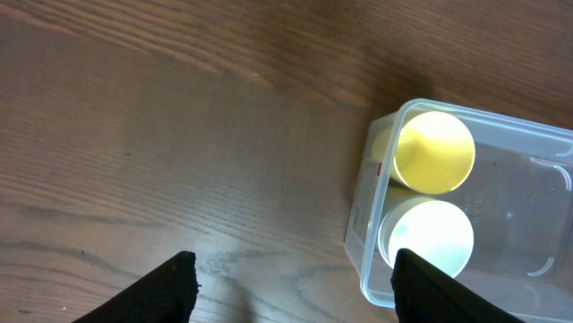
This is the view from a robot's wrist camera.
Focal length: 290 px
the container located at (514, 196) L-R distance from jaws:
28.8cm right
the yellow cup horizontal side vs hand:
Right
